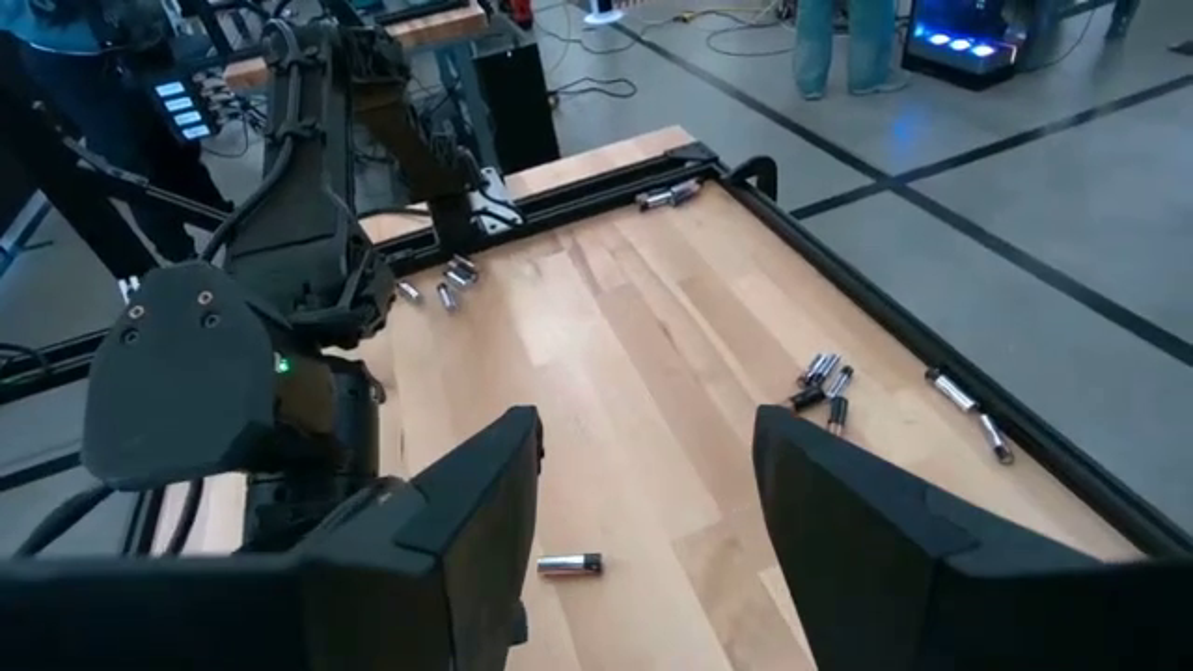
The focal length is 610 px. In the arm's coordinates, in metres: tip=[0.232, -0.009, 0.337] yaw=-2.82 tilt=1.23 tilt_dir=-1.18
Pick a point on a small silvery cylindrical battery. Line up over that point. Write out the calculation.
Small silvery cylindrical battery: at (565, 565)
Spot straight below the gripper: below the picture
Gap right in the picture ≈ -0.096 m
Gap up in the picture ≈ 0.162 m
Picture right, in the arm's axes = (cos(yaw), sin(yaw)) = (cos(-2.82), sin(-2.82)) = (-0.949, -0.316)
Picture up, in the arm's axes = (-sin(yaw), cos(yaw)) = (0.316, -0.949)
Move = gap right × picture right + gap up × picture up = -0.096 × (-0.949, -0.316) + 0.162 × (0.316, -0.949) = (0.142, -0.123) m
Target = tip + move = (0.232, -0.009) + (0.142, -0.123) = (0.374, -0.132) m
Length of the move = √(0.142² + (-0.123)²) = 0.188 m
Lined up before moving (within 0.02 m)? 0.188 ≥ 0.02, so no
